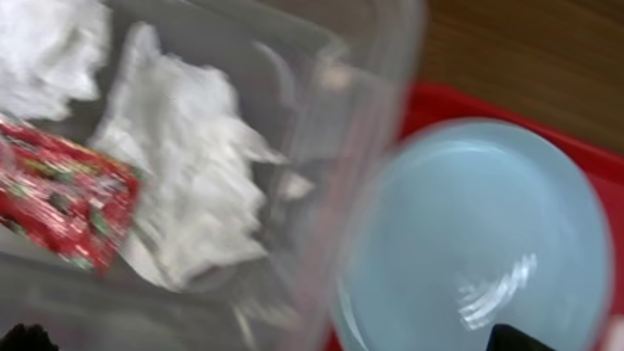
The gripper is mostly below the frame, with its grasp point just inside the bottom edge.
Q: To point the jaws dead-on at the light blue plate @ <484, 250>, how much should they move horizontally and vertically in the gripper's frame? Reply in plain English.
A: The gripper should go 13.7 cm to the right and 9.3 cm down.
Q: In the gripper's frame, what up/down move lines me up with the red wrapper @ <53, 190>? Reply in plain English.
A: For the arm to point straight at the red wrapper @ <53, 190>, its up/down shift in the tool frame is 2.8 cm down.
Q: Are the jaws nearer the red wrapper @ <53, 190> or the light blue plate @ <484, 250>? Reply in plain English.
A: It's the red wrapper.
